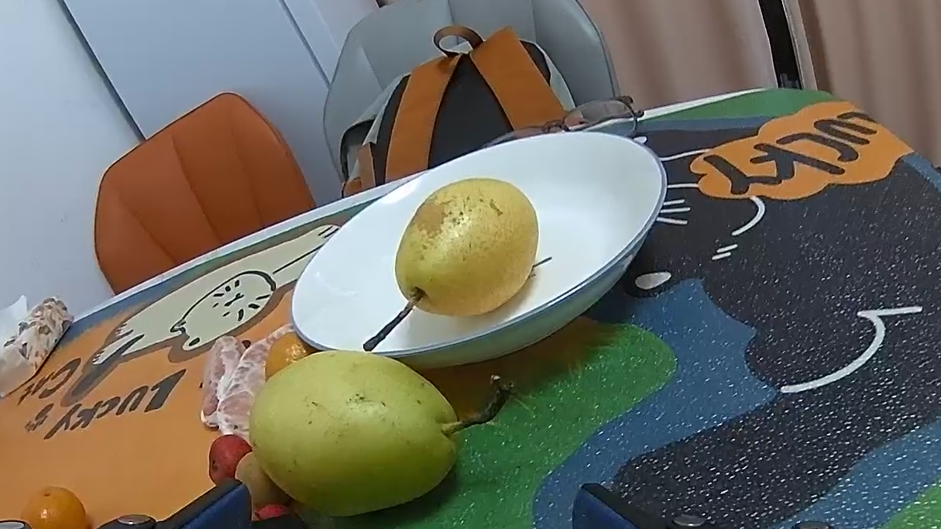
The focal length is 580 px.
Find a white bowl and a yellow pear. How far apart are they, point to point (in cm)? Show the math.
White bowl: pixel (609, 186), depth ≈ 29.0 cm
Yellow pear: pixel (469, 244), depth ≈ 24.4 cm
Offset in the image plane ≈ 9.2 cm
Depth offset = 29.0 − 24.4 = 4.6 cm
Distance = √(offset in the image plane² + depth offset²) = √(9.2² + 4.6²) = 10.3 cm
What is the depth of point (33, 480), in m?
0.39
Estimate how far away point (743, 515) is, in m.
0.15
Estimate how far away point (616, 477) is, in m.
0.18
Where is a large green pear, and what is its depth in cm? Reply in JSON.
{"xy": [353, 431], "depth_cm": 18.7}
